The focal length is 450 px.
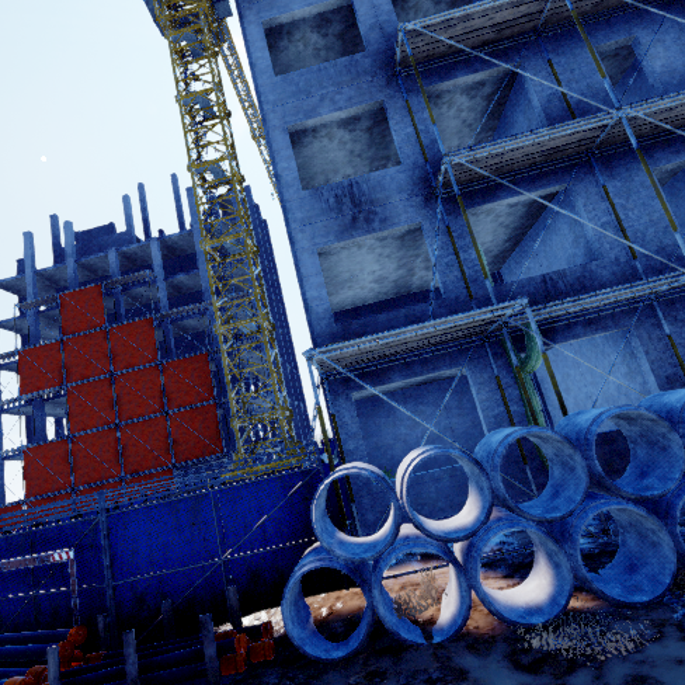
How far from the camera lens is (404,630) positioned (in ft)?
19.3

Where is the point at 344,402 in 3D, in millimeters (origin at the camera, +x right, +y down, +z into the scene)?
(14, 1461, 11212)

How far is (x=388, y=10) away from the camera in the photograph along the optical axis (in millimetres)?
13526

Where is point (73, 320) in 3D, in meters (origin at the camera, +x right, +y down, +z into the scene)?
(-22.32, -1.85, 35.86)

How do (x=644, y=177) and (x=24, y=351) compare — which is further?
(x=24, y=351)

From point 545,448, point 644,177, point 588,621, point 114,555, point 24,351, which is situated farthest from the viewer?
point 24,351

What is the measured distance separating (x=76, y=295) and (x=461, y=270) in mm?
35536

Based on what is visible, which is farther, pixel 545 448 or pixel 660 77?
pixel 660 77

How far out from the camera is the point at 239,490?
25.5ft

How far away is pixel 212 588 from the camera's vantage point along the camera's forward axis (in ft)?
24.5

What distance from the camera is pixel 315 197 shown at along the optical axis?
489 inches

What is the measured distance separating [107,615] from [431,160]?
41.3 ft

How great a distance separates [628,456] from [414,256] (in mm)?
8548

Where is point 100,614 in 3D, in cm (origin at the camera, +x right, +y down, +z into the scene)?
(-419, 466, 762)

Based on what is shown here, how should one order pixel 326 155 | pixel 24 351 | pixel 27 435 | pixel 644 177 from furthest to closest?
pixel 27 435
pixel 24 351
pixel 326 155
pixel 644 177

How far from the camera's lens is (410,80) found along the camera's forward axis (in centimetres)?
1296

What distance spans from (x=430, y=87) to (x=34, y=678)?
613 inches

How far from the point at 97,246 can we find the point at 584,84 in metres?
44.6

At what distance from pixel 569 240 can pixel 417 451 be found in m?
9.97

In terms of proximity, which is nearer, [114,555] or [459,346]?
[114,555]

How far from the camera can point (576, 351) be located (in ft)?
49.4

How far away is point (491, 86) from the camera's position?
14271mm

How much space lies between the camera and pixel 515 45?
1297 centimetres
